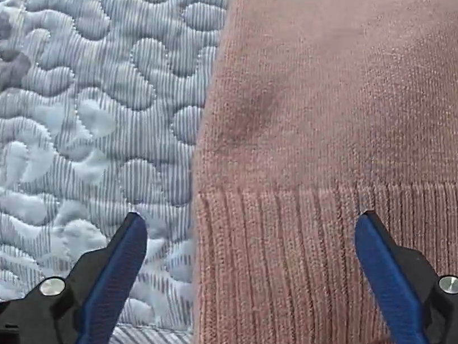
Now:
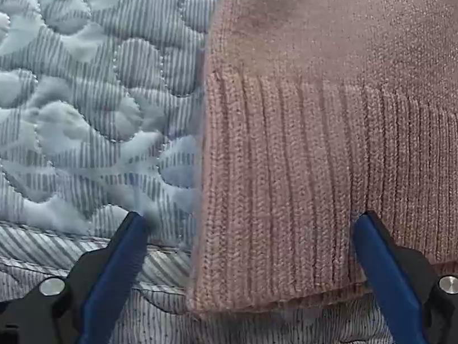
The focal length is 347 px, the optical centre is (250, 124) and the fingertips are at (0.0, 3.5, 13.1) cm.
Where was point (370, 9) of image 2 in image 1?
[347, 102]
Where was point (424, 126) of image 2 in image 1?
[406, 207]
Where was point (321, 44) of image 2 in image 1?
[297, 149]
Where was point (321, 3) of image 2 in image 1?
[298, 103]
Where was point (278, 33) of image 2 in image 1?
[258, 142]
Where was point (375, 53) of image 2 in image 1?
[350, 151]
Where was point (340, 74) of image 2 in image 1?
[315, 179]
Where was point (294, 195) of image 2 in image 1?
[272, 293]
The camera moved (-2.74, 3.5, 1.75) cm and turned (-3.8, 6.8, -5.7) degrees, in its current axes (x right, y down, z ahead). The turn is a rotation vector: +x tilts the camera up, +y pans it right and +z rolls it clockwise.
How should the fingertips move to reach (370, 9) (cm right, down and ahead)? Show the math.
In image 1: (347, 102)
Lens distortion: too large to triangulate
Depth: about 15.3 cm
Right of the camera: about 5.7 cm
Down from the camera: about -5.5 cm
From the fingertips = (right, down, depth) - fingertips = (5.7, -5.5, 15.3) - (0.0, 3.5, 13.1) = (5.7, -9.0, 2.2) cm
Between the fingers? no
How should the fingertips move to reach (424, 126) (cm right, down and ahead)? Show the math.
In image 1: (406, 207)
Lens distortion: large, but it has little effect on this depth
Corrected for the turn = (406, 207) rotated by (3.8, -6.8, 5.7) degrees = (350, 192)
Disparity in x = 350 - 424 = -74 px
Pixels from centre = 350 - 250 = 100 px
Depth = (focal length * move right - pixels from centre * move ahead) / disparity = (347 * (-2.74) - 100 * 1.75) / (-74) = (-950.78 - 175) / (-74) = -1125.78 / (-74) = 15.2 cm
Right of the camera: about 8.3 cm
Down from the camera: about 0.1 cm
From the fingertips = (right, down, depth) - fingertips = (8.3, 0.1, 15.2) - (0.0, 3.5, 13.1) = (8.3, -3.4, 2.1) cm
Between the fingers? no
